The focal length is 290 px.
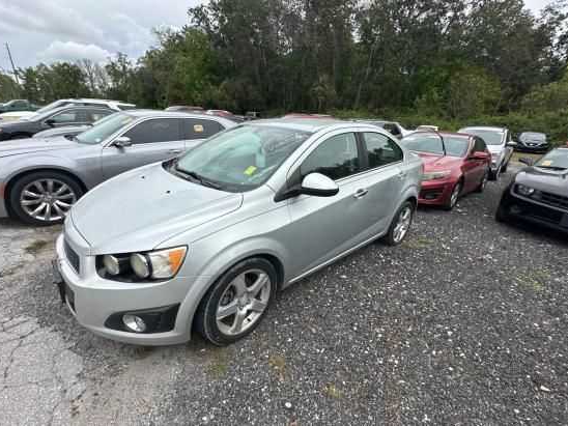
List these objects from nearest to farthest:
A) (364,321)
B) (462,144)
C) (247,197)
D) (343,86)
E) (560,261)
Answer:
(247,197)
(364,321)
(560,261)
(462,144)
(343,86)

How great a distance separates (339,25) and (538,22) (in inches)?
886

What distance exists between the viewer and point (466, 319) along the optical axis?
8.70 feet

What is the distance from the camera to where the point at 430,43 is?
23.9 meters

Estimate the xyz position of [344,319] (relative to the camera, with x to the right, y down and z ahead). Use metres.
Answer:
(0.51, 0.91, 2.51)

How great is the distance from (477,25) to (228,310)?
3154cm

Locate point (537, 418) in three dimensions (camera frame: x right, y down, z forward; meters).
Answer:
(1.53, 1.25, 1.85)

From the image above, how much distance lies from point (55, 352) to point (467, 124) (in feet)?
80.8

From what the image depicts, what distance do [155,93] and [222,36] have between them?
467 inches

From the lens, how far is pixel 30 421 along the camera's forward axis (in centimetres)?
151

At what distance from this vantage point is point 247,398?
1.79m

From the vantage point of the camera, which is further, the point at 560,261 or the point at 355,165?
the point at 560,261

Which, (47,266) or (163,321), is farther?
(47,266)

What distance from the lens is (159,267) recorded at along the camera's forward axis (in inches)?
65.8

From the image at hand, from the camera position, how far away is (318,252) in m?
2.59

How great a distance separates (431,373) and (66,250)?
2.71 meters

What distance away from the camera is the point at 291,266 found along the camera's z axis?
236 cm

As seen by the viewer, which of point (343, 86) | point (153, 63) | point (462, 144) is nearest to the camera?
point (462, 144)

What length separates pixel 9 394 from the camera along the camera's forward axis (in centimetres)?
162

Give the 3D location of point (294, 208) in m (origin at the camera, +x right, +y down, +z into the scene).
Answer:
(0.08, -0.03, 2.26)

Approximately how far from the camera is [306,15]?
24.3m

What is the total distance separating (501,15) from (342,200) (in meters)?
31.2

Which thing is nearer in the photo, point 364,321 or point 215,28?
point 364,321
